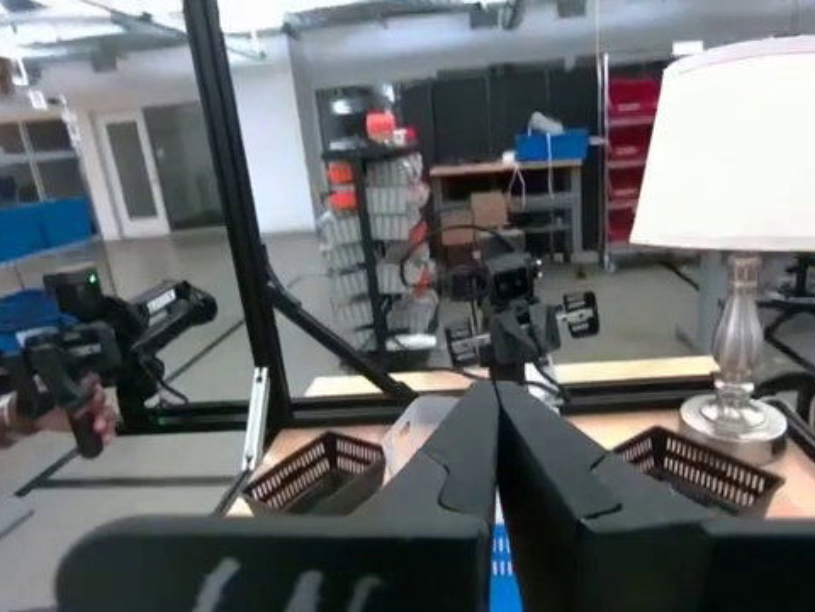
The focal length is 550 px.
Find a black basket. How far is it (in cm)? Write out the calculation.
Position in the image: (732, 487)
Opposite edges: (625, 442), (769, 502)
Size in pixels = √((769 - 625)² + (502 - 442)²) = 156 px
Physical size ≈ 15.5 cm
Depth = focal length · physical size / size in pixels = 550 · 15.5 / 156 = 54.6 cm
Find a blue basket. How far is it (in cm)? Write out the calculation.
Position in the image: (540, 147)
Opposite edges: (516, 147), (585, 143)
Size in pixels = √((585 - 516)² + (147 - 143)²) = 69 px
Physical size ≈ 52.9 cm
Depth = focal length · physical size / size in pixels = 550 · 52.9 / 69 = 421.7 cm
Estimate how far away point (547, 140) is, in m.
3.99
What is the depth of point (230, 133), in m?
0.72
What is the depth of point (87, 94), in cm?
459.0
